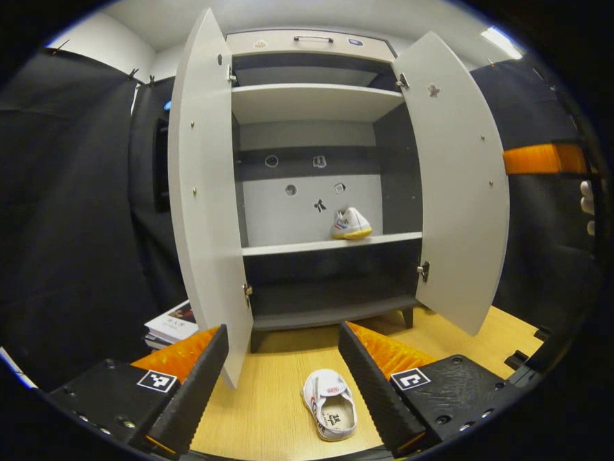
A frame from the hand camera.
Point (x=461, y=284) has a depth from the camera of 0.386m.
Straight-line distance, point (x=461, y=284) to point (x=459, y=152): 0.326m.
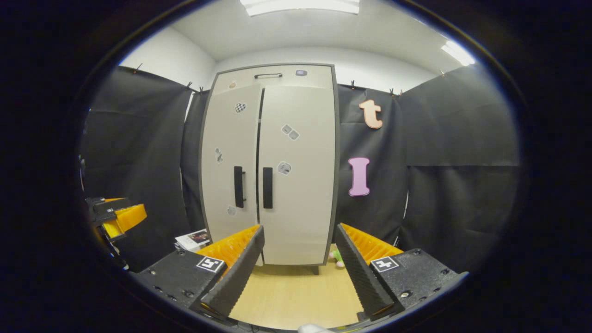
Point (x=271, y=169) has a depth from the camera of 0.448m.
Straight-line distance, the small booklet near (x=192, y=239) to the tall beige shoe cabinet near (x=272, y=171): 0.703m.
